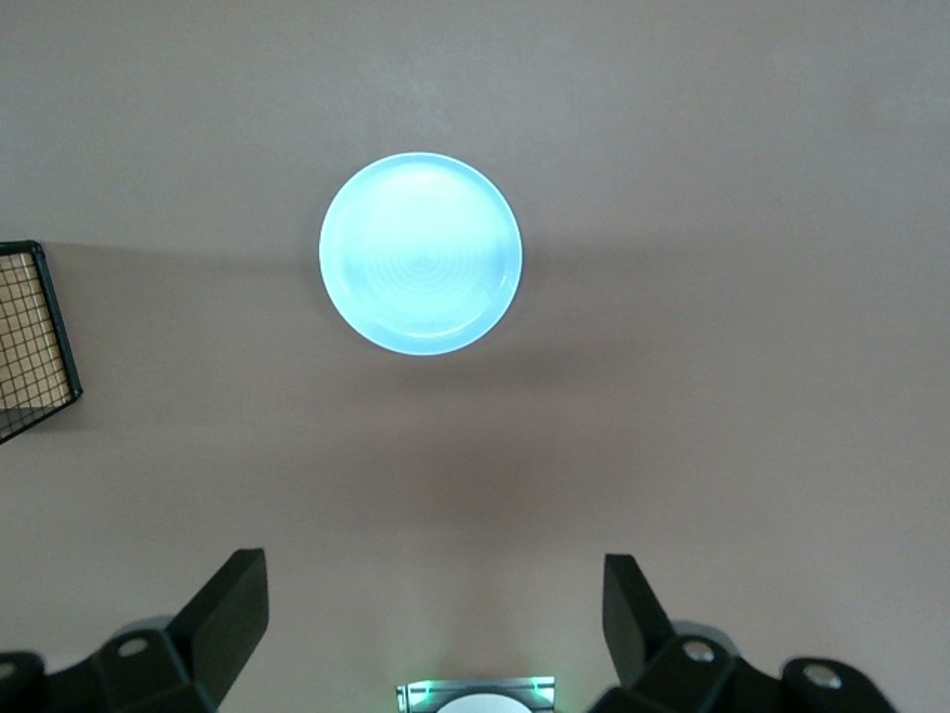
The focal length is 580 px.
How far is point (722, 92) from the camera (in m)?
0.50
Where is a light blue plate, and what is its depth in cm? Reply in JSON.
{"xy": [420, 241], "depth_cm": 53.9}
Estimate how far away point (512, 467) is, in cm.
61.7
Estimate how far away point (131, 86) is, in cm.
49.3
